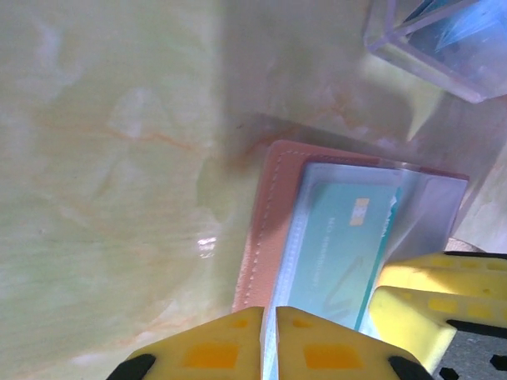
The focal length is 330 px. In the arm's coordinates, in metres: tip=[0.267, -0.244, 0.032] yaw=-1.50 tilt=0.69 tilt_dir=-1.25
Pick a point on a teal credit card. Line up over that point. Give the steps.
Teal credit card: pixel (341, 222)
Where the gripper would land: (239, 277)
Error right in the picture: about 0.040 m
Error up in the picture: about 0.011 m
Picture right, in the arm's axes = (cos(yaw), sin(yaw)) = (cos(-1.50), sin(-1.50)) = (0.071, -0.997)
Picture up, in the arm's axes = (-sin(yaw), cos(yaw)) = (0.997, 0.071)
Move = error right * picture right + error up * picture up = 0.040 * (0.071, -0.997) + 0.011 * (0.997, 0.071) = (0.014, -0.039) m
New position = tip + move = (0.267, -0.244) + (0.014, -0.039) = (0.281, -0.283) m
Length of the move = sqrt(0.014^2 + (-0.039)^2) = 0.041 m
Already lined up (within 0.02 m)? 0.041 >= 0.02, so no
